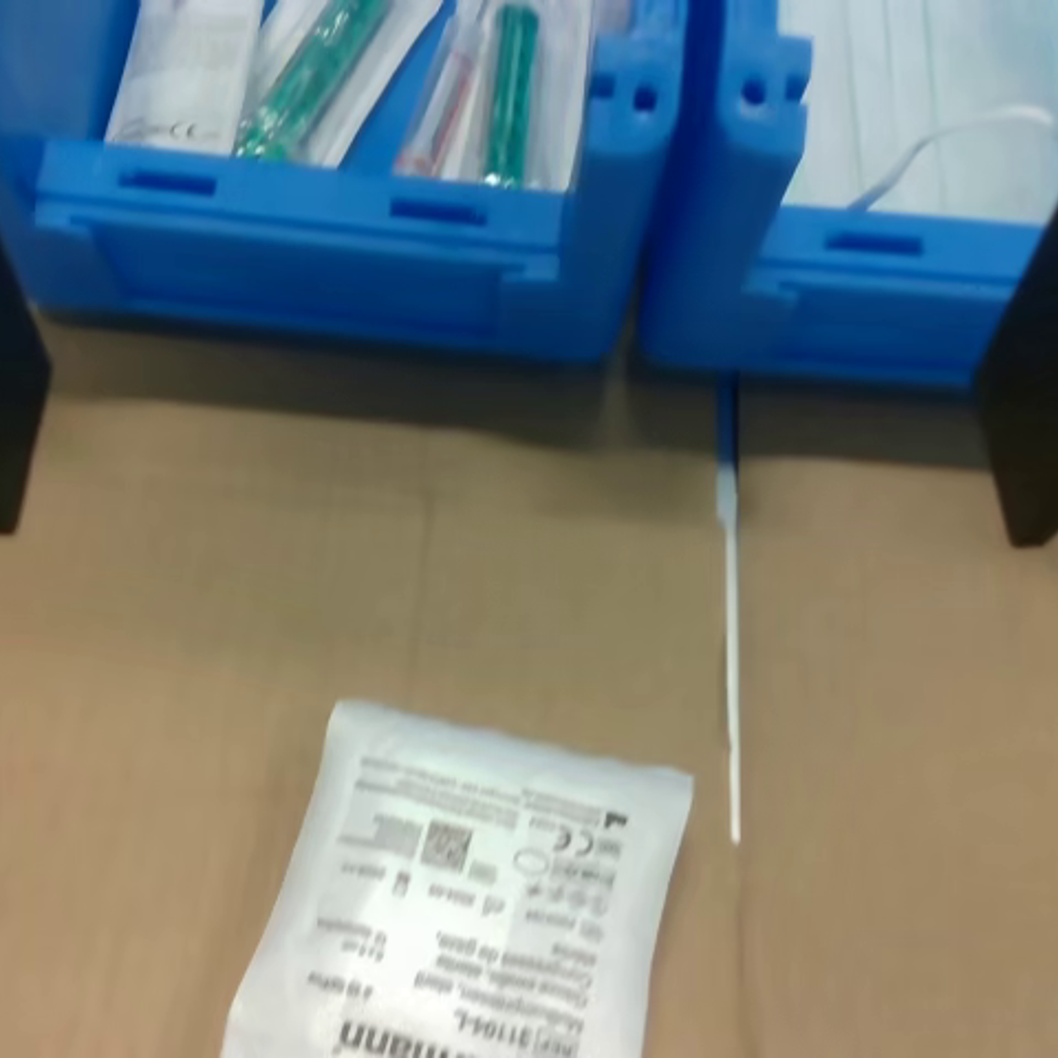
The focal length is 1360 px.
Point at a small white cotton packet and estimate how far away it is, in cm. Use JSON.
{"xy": [470, 913], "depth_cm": 25.1}
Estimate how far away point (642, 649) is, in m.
0.311
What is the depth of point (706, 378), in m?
0.353
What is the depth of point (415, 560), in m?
0.322
